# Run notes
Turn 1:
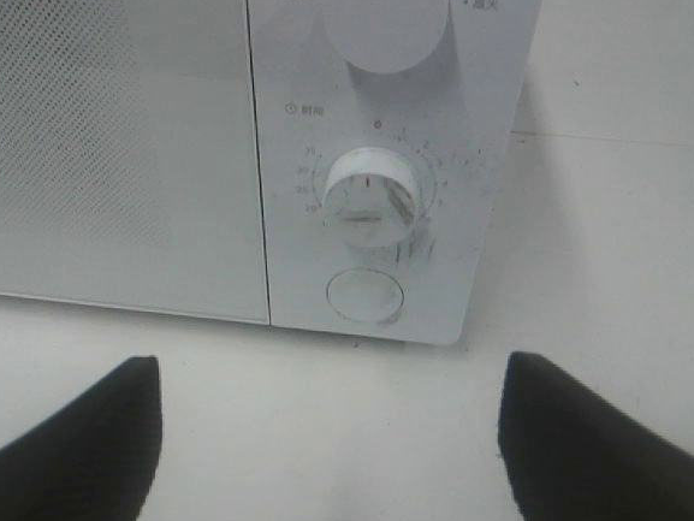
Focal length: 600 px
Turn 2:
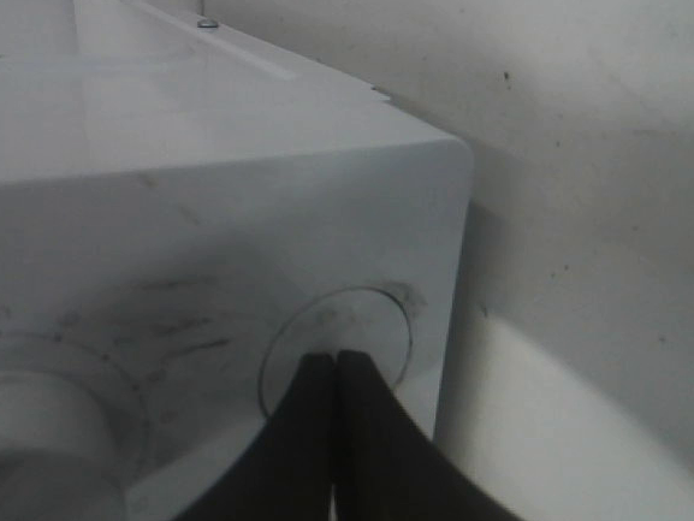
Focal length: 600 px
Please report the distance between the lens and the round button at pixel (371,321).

Looks like 124 mm.

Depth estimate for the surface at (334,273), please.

Around 114 mm.

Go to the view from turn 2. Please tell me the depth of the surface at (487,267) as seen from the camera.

About 149 mm from the camera.

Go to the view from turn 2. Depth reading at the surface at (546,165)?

Estimated at 127 mm.

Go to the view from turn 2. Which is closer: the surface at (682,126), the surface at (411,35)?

The nearer one is the surface at (682,126).

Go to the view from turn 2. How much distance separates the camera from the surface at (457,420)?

Maybe 171 mm.

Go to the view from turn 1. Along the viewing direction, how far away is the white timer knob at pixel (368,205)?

Looks like 222 mm.

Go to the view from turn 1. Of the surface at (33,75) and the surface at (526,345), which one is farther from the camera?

The farther one is the surface at (526,345).

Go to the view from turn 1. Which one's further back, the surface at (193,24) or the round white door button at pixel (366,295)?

The round white door button at pixel (366,295) is the more distant one.

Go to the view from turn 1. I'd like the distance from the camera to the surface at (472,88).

I'd say 205 mm.

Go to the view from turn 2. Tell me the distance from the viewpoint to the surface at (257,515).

About 67 mm.

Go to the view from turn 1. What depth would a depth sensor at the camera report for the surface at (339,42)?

Approximately 183 mm.

